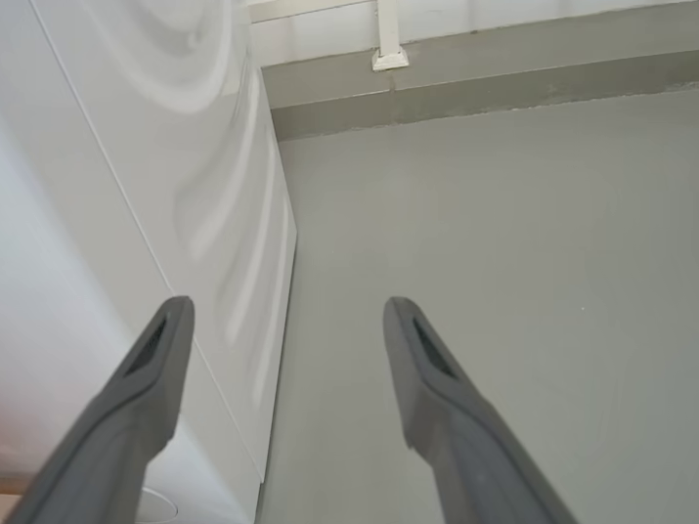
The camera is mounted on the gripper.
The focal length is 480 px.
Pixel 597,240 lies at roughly 699 millimeters from the camera.
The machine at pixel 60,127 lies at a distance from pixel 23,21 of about 44 millimeters.
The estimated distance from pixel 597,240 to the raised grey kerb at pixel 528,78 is 399 millimeters.
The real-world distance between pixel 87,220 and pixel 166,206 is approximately 83 millimeters.
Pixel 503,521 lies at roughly 63 millimeters from the camera.
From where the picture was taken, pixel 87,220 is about 206 millimeters away.
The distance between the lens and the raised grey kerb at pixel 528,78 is 942 millimeters.
